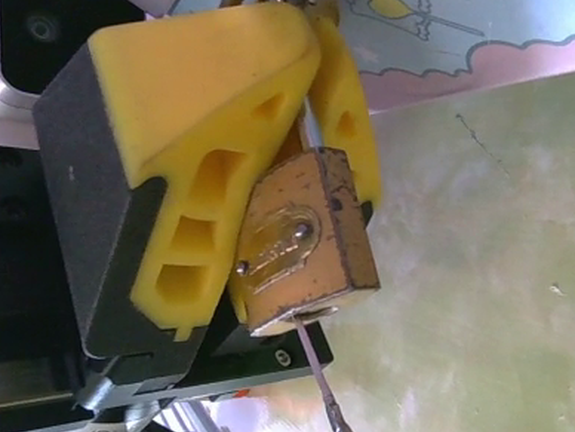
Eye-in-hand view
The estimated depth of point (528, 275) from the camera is 170 mm.
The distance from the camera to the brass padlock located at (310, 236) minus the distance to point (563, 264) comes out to -62 mm.
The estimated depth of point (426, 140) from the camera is 229 mm.
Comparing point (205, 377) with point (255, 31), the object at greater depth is point (205, 377).
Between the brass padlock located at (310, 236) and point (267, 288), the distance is 14 mm.
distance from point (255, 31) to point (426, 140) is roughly 142 mm
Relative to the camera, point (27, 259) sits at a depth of 137 mm.
